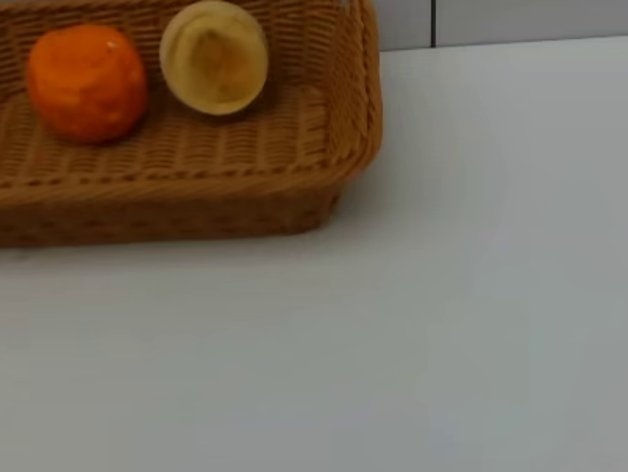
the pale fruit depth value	22 in
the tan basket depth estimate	19 in
